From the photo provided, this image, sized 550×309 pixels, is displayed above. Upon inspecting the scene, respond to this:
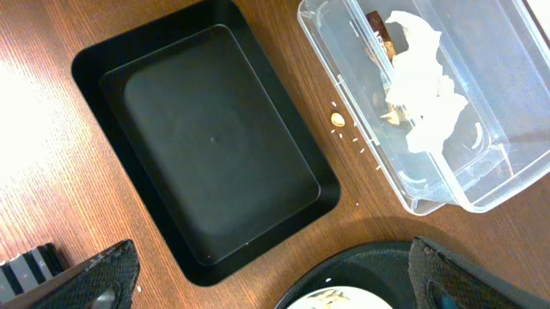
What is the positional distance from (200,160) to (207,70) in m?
0.110

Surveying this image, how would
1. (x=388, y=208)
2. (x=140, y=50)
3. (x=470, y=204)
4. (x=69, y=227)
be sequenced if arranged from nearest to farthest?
1. (x=470, y=204)
2. (x=69, y=227)
3. (x=140, y=50)
4. (x=388, y=208)

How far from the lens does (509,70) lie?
34.8cm

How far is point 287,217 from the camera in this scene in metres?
0.336

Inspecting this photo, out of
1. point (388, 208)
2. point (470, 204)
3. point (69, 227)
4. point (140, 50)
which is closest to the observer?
point (470, 204)

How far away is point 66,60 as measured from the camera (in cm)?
31.1

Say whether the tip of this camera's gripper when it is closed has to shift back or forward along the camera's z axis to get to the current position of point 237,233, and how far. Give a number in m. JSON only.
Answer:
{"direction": "forward", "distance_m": 0.228}

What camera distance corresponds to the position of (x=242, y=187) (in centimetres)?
33.0

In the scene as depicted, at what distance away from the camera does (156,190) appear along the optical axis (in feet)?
1.023

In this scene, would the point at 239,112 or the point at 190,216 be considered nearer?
the point at 190,216

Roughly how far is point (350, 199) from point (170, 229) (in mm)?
217

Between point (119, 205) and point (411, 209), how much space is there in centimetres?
35.6

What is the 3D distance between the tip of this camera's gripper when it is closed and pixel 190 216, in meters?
0.243

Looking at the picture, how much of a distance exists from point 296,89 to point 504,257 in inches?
14.83

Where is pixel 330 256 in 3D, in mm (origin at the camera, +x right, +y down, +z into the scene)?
(67, 124, 341)

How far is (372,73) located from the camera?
370 millimetres

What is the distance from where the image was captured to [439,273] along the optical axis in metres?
0.078

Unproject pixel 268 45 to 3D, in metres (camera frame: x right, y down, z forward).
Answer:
(-0.010, -0.142, 0.359)

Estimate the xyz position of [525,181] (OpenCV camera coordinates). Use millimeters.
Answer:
(253, 27, 280)

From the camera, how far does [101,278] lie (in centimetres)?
7.5

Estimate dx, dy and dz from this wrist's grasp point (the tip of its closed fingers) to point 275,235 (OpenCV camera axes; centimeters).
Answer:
(0.0, 5.9, 22.5)

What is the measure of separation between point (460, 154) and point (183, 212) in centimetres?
37.8

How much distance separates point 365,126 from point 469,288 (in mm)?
317

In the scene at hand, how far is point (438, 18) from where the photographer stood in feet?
1.319

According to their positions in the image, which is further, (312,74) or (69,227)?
(312,74)

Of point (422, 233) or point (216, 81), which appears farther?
point (422, 233)

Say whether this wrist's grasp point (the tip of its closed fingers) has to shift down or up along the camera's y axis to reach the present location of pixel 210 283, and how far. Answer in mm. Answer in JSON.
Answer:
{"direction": "down", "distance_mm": 96}
